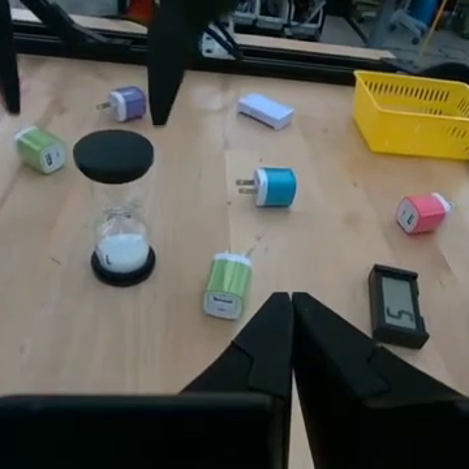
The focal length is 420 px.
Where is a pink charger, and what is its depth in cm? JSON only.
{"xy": [424, 209], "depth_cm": 37.1}
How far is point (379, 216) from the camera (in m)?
0.403
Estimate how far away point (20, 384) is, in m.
0.238
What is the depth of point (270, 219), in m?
0.378
